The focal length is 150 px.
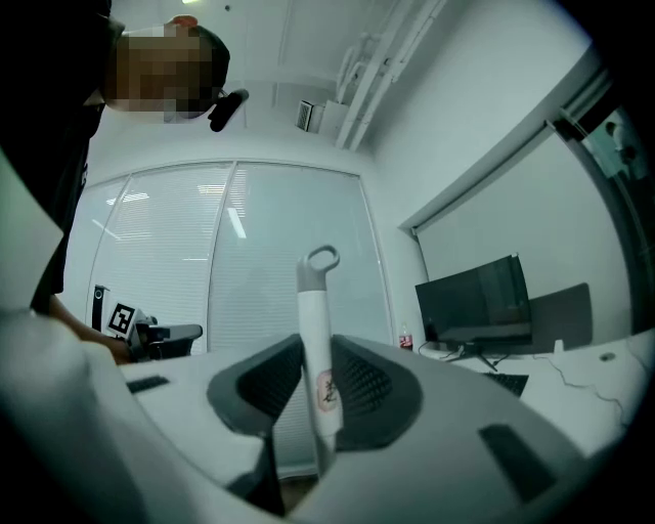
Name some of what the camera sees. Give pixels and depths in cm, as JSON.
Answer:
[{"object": "white broom handle", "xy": [315, 339], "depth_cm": 9.7}]

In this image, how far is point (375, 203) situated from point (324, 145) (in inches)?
32.84

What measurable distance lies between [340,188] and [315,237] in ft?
1.801

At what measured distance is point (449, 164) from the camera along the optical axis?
72.4 cm

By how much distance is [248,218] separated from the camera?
3.139 feet

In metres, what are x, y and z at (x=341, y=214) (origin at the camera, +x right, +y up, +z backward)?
(0.142, 0.374, -1.170)

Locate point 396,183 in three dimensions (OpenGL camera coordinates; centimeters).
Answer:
(66.5, 71.3, -123.7)

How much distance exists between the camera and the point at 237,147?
3.713ft

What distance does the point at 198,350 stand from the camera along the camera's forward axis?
0.641 m

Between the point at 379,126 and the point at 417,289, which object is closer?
the point at 417,289

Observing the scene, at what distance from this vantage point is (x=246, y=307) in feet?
2.598

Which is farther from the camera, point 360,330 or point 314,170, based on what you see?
point 314,170

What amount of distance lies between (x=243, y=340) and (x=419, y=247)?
1.497 metres

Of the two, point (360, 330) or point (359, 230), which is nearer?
point (360, 330)

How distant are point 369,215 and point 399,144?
0.757m

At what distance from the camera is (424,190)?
0.959 m

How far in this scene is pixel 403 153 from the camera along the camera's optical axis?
1.105 metres

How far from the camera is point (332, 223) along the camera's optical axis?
1119mm
